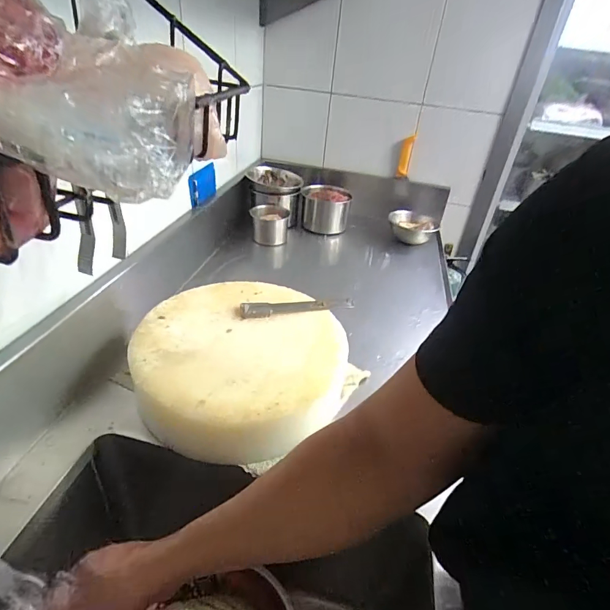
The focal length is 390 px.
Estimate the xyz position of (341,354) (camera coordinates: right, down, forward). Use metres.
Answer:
(0.070, 0.096, 0.744)

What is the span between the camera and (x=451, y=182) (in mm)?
1367

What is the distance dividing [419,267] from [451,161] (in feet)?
1.624

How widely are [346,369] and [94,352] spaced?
1.528ft

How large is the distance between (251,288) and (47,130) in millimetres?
659

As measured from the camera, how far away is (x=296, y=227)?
1.319 metres

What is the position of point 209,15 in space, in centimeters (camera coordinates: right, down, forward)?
(-31.1, -94.0, 126.1)

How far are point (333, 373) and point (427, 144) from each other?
957 mm

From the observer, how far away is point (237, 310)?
73.8 centimetres

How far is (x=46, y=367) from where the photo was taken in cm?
64.6

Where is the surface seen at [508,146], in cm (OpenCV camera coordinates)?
(68.3, -53.3, 130.2)

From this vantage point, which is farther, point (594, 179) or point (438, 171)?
point (594, 179)

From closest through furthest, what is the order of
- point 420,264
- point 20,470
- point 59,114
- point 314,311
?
point 59,114
point 20,470
point 314,311
point 420,264

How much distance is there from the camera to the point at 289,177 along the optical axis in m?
1.339

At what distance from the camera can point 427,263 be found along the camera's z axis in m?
1.151

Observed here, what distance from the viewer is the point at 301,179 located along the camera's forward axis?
4.430 feet

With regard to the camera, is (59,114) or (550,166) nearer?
(59,114)

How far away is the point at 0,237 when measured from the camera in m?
0.161

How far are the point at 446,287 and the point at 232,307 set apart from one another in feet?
2.026

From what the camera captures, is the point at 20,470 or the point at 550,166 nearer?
the point at 20,470

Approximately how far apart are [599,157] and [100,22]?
6.605ft

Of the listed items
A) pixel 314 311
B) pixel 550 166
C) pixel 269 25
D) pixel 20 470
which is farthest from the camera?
pixel 550 166

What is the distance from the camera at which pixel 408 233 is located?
4.157ft
